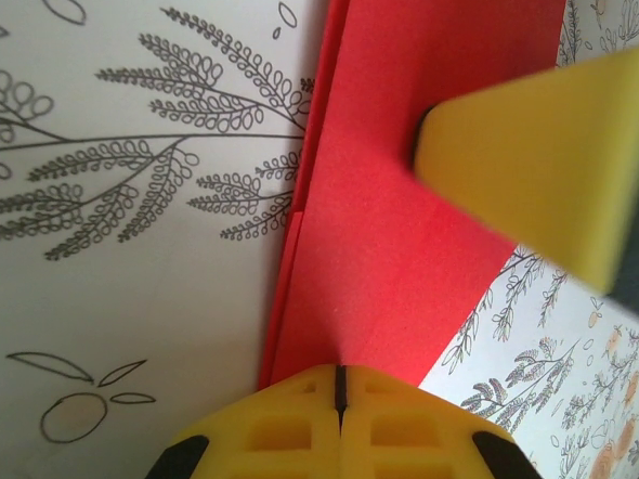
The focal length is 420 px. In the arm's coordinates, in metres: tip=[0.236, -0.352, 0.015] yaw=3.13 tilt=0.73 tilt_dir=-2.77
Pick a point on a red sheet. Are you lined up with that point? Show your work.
Red sheet: at (387, 268)
Where the gripper would land if lowered vertically: (331, 380)
Gap right in the picture: about 0.015 m
Gap up in the picture: about 0.025 m
Picture right, in the arm's axes = (cos(yaw), sin(yaw)) = (cos(3.13), sin(3.13)) = (-1.000, 0.012)
Picture up, in the arm's axes = (-sin(yaw), cos(yaw)) = (-0.012, -1.000)
Move = gap right * picture right + gap up * picture up = 0.015 * (-1.000, 0.012) + 0.025 * (-0.012, -1.000) = (-0.015, -0.025) m
Goal = tip + move = (0.236, -0.352) + (-0.015, -0.025) = (0.221, -0.377) m
Length of the move = sqrt((-0.015)^2 + (-0.025)^2) = 0.029 m
Lined up (within 0.02 m)? 0.029 >= 0.02, so no
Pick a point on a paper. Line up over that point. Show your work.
Paper: at (144, 123)
Where the gripper would land if lowered vertically: (331, 380)
Gap right in the picture: about -0.035 m
Gap up in the picture: about 0.057 m
Picture right, in the arm's axes = (cos(yaw), sin(yaw)) = (cos(3.13), sin(3.13)) = (-1.000, 0.012)
Picture up, in the arm's axes = (-sin(yaw), cos(yaw)) = (-0.012, -1.000)
Move = gap right * picture right + gap up * picture up = -0.035 * (-1.000, 0.012) + 0.057 * (-0.012, -1.000) = (0.034, -0.057) m
Goal = tip + move = (0.236, -0.352) + (0.034, -0.057) = (0.270, -0.409) m
Length of the move = sqrt(0.034^2 + (-0.057)^2) = 0.066 m
Lined up to begin with (within 0.02 m)? 0.066 >= 0.02, so no
